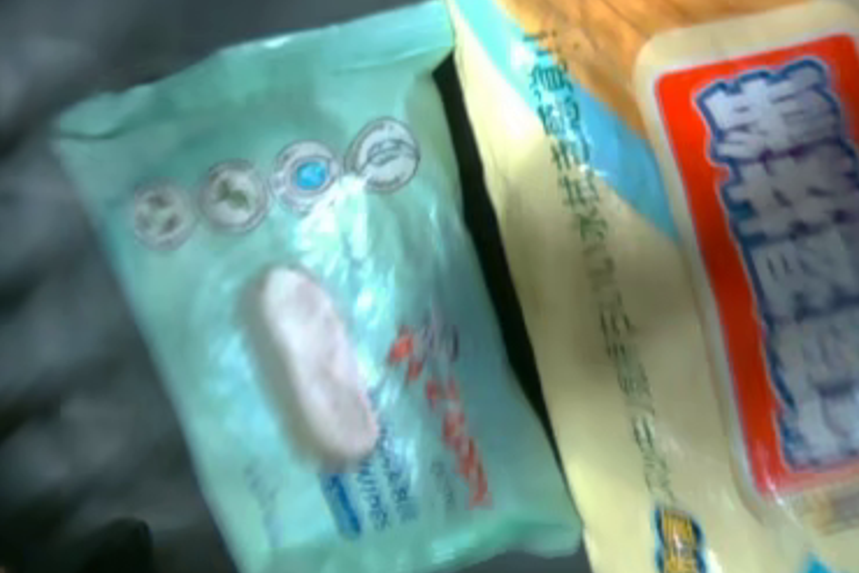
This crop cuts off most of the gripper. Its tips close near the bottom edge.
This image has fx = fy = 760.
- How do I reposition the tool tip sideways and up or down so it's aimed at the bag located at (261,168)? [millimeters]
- Left by 47 millimeters, up by 31 millimeters
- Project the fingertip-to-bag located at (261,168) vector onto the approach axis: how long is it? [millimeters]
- 69 millimeters
